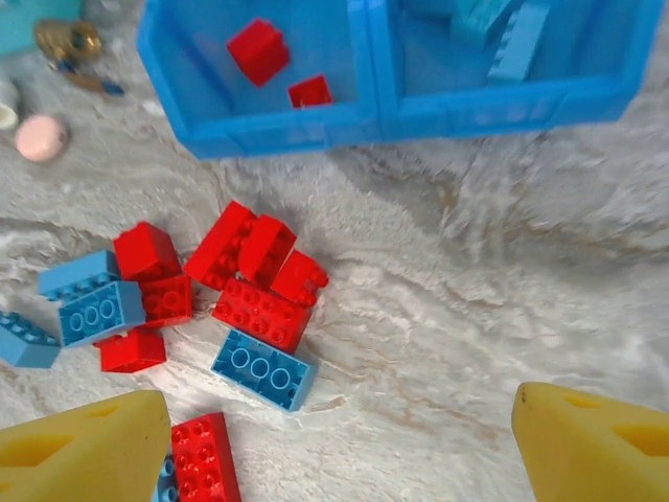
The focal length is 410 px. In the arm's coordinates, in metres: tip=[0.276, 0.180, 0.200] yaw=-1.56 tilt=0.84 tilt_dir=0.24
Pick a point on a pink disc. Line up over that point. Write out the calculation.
Pink disc: at (42, 136)
Where the gripper would land: (412, 405)
Offset right in the image ≈ -0.333 m
Offset up in the image ≈ 0.253 m
Image right, in the arm's axes = (cos(yaw), sin(yaw)) = (cos(-1.56), sin(-1.56)) = (0.011, -1.000)
Image up, in the arm's axes = (-sin(yaw), cos(yaw)) = (1.000, 0.011)
Move = offset right · image right + offset up · image up = -0.333 · (0.011, -1.000) + 0.253 · (1.000, 0.011) = (0.249, 0.336) m
Goal = tip + move = (0.276, 0.180) + (0.249, 0.336) = (0.525, 0.516) m
Distance to move = √(0.249² + 0.336²) = 0.418 m
Lined up before moving (within 0.02 m)? 0.418 ≥ 0.02, so no
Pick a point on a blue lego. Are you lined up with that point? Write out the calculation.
Blue lego: at (264, 368)
Where the gripper would land: (412, 405)
Offset right in the image ≈ -0.097 m
Offset up in the image ≈ 0.026 m
Image right, in the arm's axes = (cos(yaw), sin(yaw)) = (cos(-1.56), sin(-1.56)) = (0.011, -1.000)
Image up, in the arm's axes = (-sin(yaw), cos(yaw)) = (1.000, 0.011)
Move = offset right · image right + offset up · image up = -0.097 · (0.011, -1.000) + 0.026 · (1.000, 0.011) = (0.025, 0.097) m
Goal = tip + move = (0.276, 0.180) + (0.025, 0.097) = (0.301, 0.277) m
Distance to move = √(0.025² + 0.097²) = 0.100 m
Lined up (within 0.02 m)? 0.100 ≥ 0.02, so no
